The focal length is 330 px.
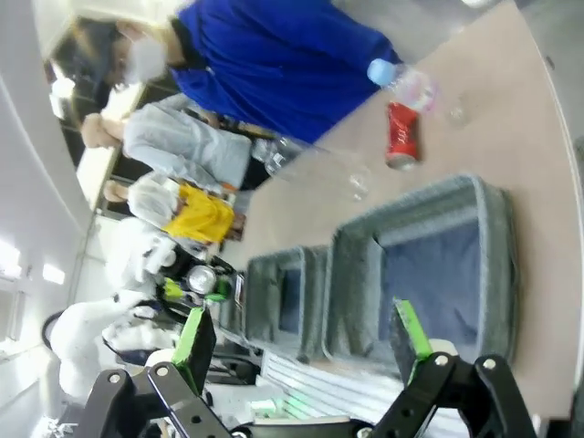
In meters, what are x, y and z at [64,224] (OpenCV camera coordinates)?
(-3.016, -0.015, 3.680)

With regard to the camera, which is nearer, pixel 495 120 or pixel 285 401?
pixel 495 120

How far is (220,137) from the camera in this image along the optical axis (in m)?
1.508

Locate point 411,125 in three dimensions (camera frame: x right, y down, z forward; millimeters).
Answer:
(214, -180, 550)

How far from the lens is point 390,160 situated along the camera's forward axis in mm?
528

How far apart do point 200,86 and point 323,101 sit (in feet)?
1.053

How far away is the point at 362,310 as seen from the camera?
53.7 centimetres

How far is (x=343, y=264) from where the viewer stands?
0.545 m

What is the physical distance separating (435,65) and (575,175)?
35.5 cm

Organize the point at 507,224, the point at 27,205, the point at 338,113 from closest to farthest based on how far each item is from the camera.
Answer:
the point at 507,224, the point at 338,113, the point at 27,205

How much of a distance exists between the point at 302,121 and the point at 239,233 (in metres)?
2.111

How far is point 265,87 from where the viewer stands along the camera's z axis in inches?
29.64

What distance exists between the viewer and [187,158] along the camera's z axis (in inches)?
56.88

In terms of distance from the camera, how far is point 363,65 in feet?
2.166

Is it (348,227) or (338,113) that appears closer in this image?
(348,227)

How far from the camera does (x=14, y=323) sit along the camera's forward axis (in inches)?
87.94

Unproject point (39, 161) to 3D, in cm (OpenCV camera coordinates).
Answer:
(-249.6, -63.3, 257.1)

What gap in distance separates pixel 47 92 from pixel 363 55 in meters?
3.130

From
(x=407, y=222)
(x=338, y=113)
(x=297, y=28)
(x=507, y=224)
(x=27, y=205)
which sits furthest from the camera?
(x=27, y=205)

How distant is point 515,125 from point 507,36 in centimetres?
16.0

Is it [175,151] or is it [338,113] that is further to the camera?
[175,151]

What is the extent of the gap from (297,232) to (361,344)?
43.2cm

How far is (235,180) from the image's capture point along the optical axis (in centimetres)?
155.3
